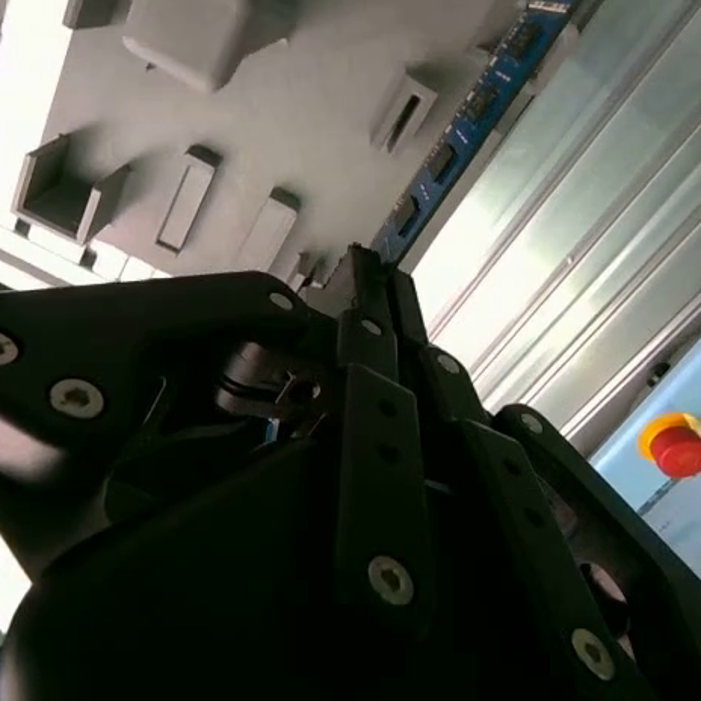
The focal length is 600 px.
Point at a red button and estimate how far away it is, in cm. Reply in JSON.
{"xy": [680, 450], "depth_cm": 33.0}
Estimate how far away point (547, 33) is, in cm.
14.4
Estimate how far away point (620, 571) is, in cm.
10.0
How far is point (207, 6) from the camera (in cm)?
15.2
